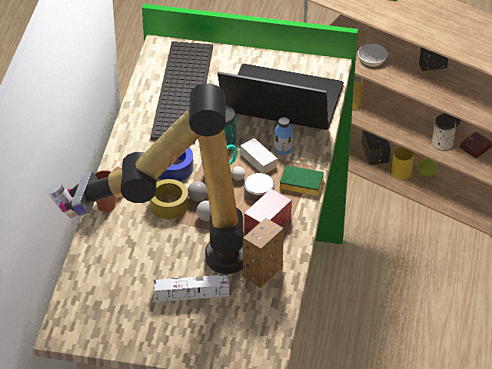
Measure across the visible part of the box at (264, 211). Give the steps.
True size ≈ 7.9 cm
Edge pixels: (256, 202), (275, 223)
Size in the image = √((275 - 256)² + (223 - 202)²) = 28 px
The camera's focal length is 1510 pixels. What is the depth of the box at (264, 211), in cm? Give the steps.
Depth = focal length · true size / size in the image = 1510 · 7.9 / 28 = 426.0 cm
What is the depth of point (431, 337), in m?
4.920
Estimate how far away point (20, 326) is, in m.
4.090
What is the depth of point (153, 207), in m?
4.138
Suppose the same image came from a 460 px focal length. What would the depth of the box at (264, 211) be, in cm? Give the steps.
Depth = focal length · true size / size in the image = 460 · 7.9 / 28 = 129.8 cm
